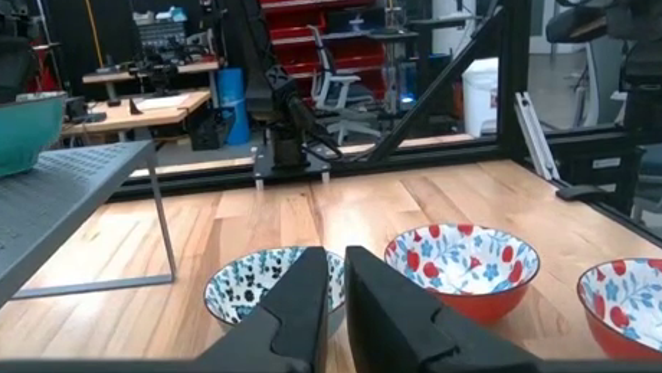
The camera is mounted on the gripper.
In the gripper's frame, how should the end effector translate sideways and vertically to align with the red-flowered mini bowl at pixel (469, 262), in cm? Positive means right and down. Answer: [14.8, 15.2]
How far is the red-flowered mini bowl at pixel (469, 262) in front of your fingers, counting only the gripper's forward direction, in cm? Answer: 28.1
